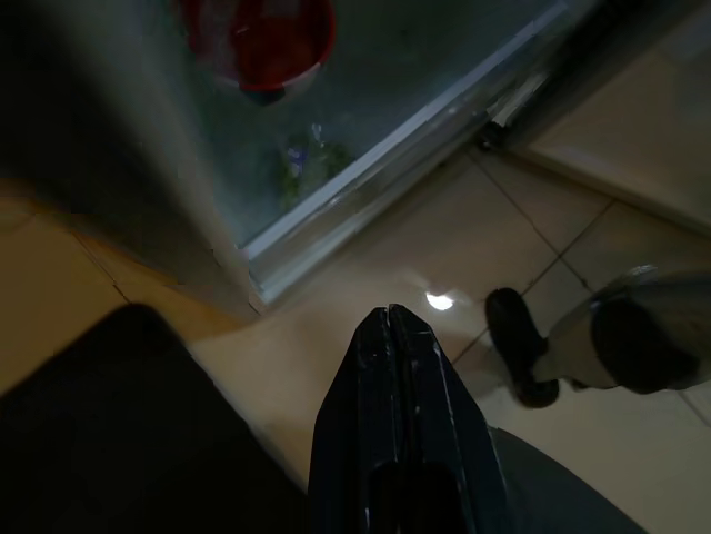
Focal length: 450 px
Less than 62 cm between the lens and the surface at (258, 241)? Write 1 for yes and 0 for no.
1
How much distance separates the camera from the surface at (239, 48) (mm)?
about 350 mm
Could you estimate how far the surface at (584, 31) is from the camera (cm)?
about 49.0 cm
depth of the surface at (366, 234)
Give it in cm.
about 67.2 cm
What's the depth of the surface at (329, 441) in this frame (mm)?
about 76 mm
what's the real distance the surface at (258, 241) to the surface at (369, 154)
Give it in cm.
about 11.2 cm
